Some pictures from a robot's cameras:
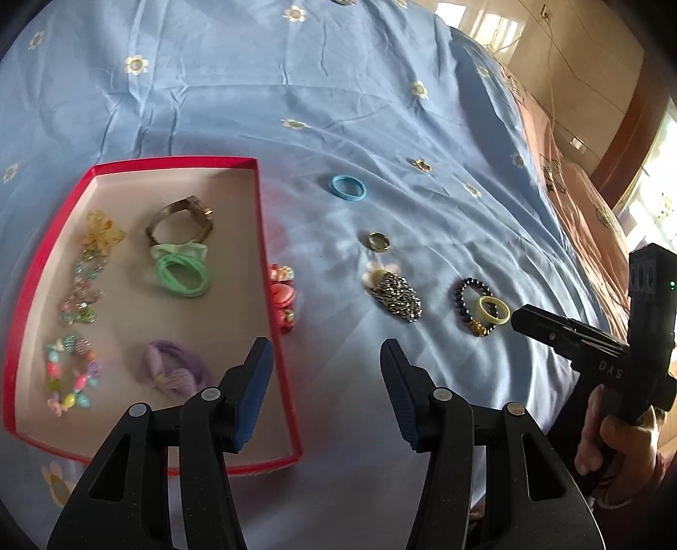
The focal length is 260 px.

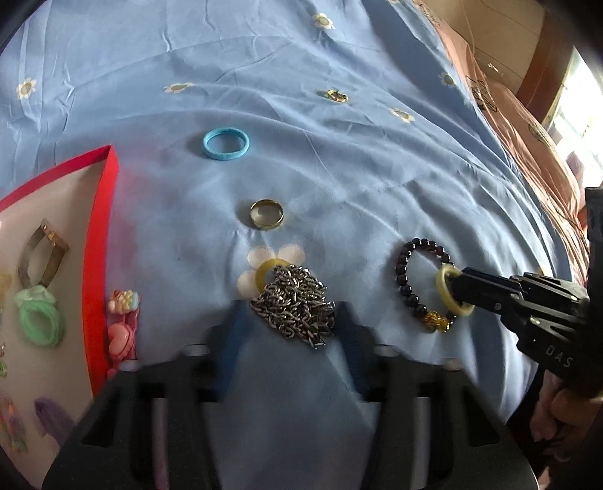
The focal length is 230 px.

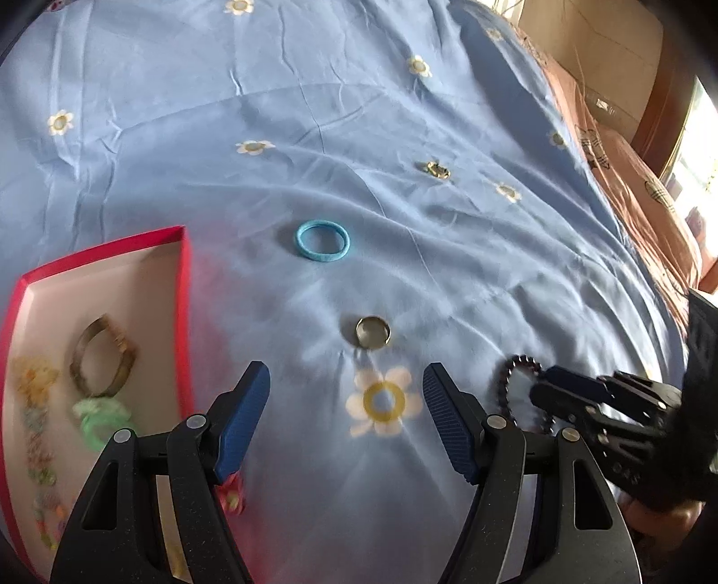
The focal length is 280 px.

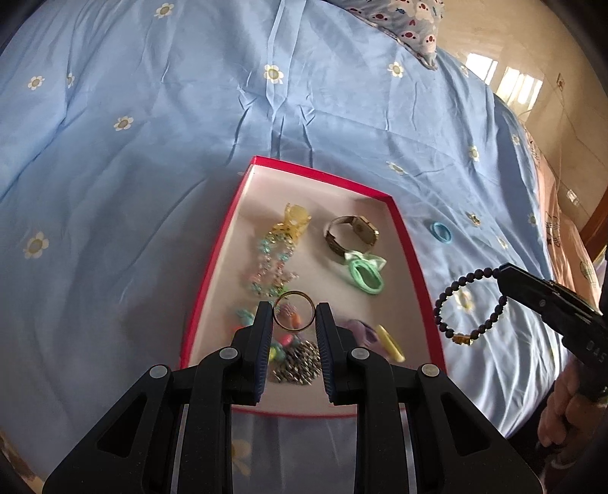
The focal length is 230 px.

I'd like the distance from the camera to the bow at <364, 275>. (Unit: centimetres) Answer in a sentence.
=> The bow at <364, 275> sits about 23.6cm away.
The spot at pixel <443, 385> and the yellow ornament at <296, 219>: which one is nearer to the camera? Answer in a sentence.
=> The closer one is the spot at pixel <443, 385>.
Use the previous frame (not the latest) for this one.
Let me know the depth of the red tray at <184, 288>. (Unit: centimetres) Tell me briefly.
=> Depth: 16.6cm.
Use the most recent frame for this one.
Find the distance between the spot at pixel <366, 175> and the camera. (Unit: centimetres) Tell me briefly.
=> About 37.0cm.
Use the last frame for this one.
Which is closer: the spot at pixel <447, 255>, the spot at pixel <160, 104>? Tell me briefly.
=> Looks like the spot at pixel <447, 255>.
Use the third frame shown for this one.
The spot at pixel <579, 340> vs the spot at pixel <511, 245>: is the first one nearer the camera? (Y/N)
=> Y
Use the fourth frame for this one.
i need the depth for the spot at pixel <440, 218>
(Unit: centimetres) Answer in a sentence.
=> I'd estimate 34.6cm.
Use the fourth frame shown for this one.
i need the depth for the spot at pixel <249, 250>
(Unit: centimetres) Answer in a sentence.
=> That's 22.5cm.
